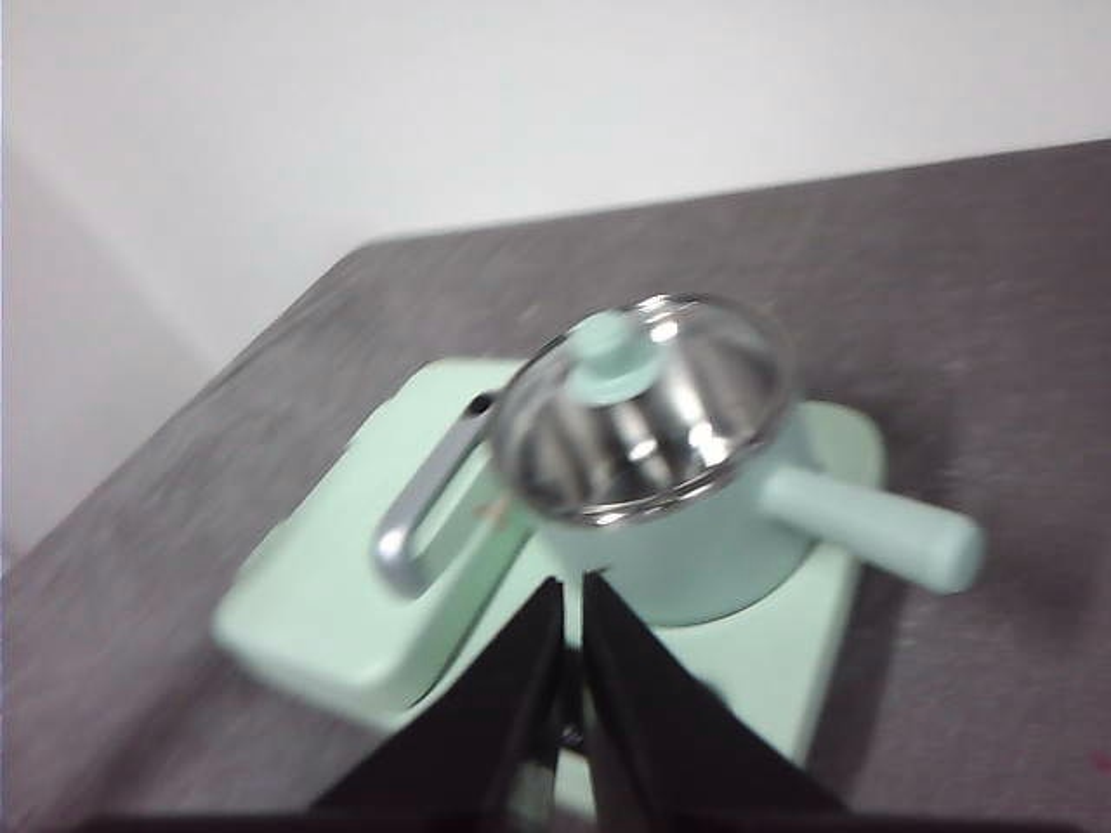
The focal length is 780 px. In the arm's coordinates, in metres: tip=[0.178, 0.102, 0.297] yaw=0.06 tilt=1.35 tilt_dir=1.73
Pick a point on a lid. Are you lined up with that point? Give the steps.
Lid: pixel (643, 406)
Going straight down, the gripper lands: below the picture
Gap right in the picture ≈ -0.018 m
Gap up in the picture ≈ 0.238 m
Picture right, in the arm's axes = (cos(yaw), sin(yaw)) = (cos(0.06), sin(0.06)) = (0.998, 0.060)
Picture up, in the arm's axes = (-sin(yaw), cos(yaw)) = (-0.060, 0.998)
Move = gap right × picture right + gap up × picture up = -0.018 × (0.998, 0.060) + 0.238 × (-0.060, 0.998) = (-0.032, 0.236) m
Target = tip + move = (0.178, 0.102) + (-0.032, 0.236) = (0.146, 0.338) m
Length of the move = √((-0.032)² + 0.236²) = 0.238 m
Lined up (within 0.02 m)? 0.238 ≥ 0.02, so no
